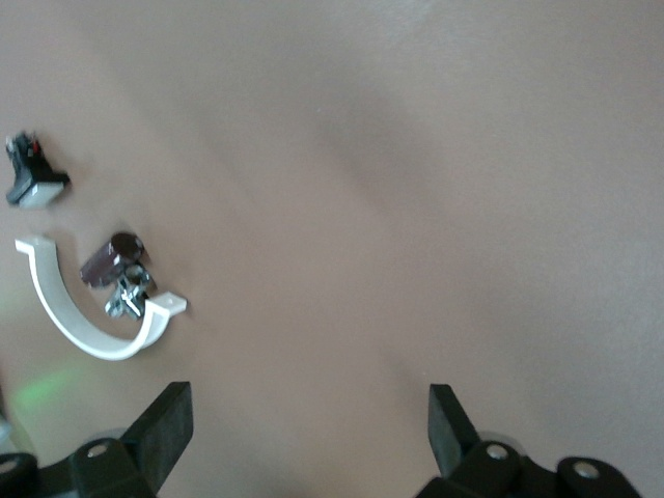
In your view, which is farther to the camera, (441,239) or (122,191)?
(122,191)

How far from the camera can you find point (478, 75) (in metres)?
0.233

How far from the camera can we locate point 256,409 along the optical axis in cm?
36.7

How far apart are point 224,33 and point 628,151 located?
0.267 metres

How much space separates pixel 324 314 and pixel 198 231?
12.8cm

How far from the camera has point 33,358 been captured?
48.0 cm

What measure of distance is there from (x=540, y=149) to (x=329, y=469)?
1.005 ft

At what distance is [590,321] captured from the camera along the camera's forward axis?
24.6 centimetres

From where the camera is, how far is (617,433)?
25.7 cm

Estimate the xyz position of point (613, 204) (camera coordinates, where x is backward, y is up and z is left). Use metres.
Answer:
(-0.225, 0.027, -0.157)

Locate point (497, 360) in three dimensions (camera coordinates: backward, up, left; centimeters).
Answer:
(-27.3, -7.3, -11.1)

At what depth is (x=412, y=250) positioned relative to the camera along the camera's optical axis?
0.903 ft

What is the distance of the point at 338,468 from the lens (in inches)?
13.81

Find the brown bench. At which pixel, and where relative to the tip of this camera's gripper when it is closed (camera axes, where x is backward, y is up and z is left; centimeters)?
(436, 187), offset (-9.4, 10.5, -7.5)

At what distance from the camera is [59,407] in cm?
48.7

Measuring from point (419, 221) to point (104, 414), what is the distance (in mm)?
426

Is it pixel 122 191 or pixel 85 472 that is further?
pixel 122 191

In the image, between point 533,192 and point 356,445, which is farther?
point 356,445
